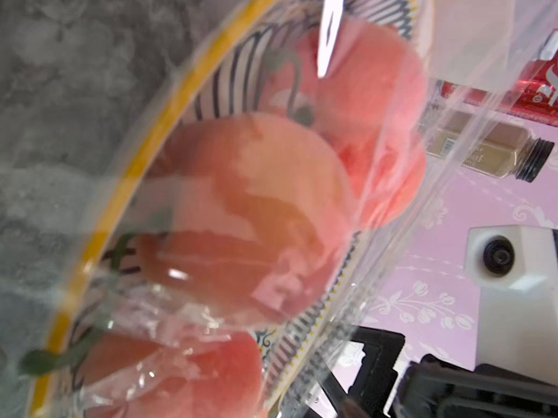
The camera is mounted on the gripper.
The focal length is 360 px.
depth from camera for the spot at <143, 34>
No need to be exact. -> ~0.08 meters.
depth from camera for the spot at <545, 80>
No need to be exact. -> ~0.34 meters.
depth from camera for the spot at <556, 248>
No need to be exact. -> ~0.22 meters.
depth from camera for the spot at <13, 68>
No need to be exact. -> ~0.06 meters.
